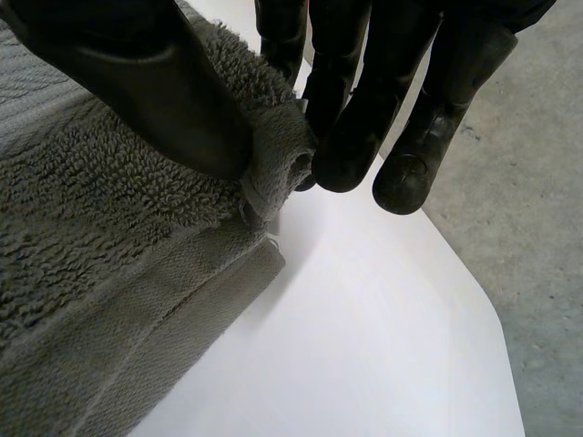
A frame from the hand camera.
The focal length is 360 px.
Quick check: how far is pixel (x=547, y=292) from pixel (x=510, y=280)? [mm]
47
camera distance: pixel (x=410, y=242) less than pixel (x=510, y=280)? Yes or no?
yes
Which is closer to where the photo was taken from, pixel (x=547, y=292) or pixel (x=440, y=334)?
pixel (x=440, y=334)
